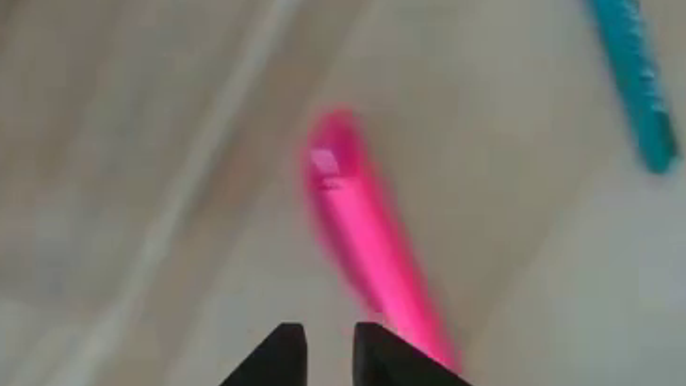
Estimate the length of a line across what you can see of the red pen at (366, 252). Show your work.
Real span ≈ 1.8 cm
Edges: (338, 264), (404, 236)
Span in pixels = √((404 - 338)² + (264 - 236)²) = 72 px
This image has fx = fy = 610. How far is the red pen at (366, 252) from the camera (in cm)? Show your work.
Depth = focal length × real span / span in pixels = 610 × 1.8 / 72 = 15.2 cm
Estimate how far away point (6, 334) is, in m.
0.14
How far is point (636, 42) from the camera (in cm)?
14.4
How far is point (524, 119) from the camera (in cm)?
14.7
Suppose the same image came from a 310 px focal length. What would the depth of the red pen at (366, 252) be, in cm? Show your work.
Depth = focal length × real span / span in pixels = 310 × 1.8 / 72 = 7.8 cm
